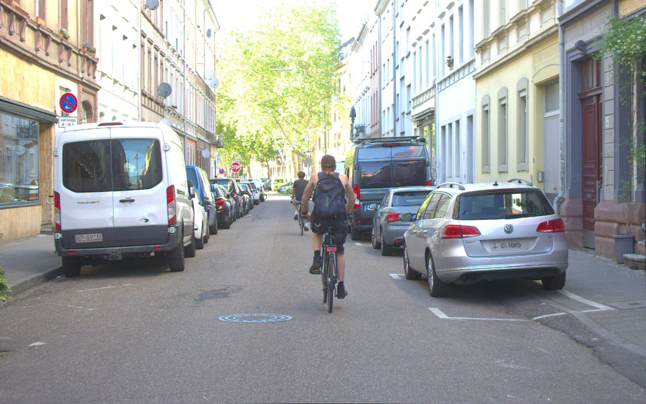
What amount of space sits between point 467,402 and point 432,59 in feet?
138

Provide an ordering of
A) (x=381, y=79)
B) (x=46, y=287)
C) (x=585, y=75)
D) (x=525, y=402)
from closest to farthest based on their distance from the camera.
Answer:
1. (x=525, y=402)
2. (x=46, y=287)
3. (x=585, y=75)
4. (x=381, y=79)

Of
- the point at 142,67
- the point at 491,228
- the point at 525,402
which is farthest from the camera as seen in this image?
the point at 142,67

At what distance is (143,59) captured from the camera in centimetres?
4735

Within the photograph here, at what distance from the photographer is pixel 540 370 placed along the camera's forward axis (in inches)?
375

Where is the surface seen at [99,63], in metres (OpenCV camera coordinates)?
(-6.88, -4.14, 35.84)

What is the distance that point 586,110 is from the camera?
22.9 meters

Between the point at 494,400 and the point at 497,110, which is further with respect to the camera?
the point at 497,110

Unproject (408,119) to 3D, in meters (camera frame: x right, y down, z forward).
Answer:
(4.51, -4.02, 59.33)

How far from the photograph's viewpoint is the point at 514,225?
14.4 metres

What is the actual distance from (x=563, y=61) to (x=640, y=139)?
511 cm

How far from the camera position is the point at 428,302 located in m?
14.7

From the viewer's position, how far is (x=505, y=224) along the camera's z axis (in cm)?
1442

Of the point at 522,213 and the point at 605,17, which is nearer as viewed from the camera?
the point at 522,213

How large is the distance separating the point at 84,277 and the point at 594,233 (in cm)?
1006

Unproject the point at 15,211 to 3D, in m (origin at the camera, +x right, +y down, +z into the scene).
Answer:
(-6.68, 0.30, 25.23)

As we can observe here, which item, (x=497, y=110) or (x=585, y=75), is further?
(x=497, y=110)

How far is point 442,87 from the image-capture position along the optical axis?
44.9m

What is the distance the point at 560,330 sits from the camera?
40.3ft

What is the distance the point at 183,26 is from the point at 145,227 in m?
46.2

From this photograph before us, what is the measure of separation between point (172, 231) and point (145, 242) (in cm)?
47

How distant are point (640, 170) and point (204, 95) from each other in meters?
58.4

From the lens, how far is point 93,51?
113ft
